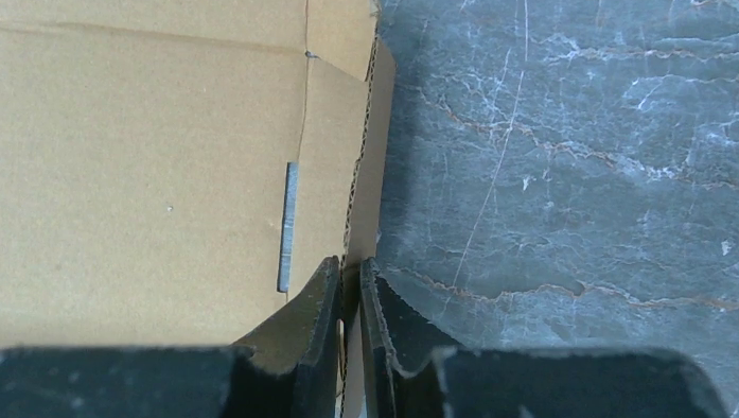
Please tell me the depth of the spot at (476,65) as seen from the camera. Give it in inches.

6.7 in

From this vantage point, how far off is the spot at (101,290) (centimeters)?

17.4 cm

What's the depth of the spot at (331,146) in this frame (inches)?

6.7 in

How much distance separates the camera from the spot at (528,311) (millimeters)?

169 mm

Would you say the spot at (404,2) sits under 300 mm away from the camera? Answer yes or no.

yes

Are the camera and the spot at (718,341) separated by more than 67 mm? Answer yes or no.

yes

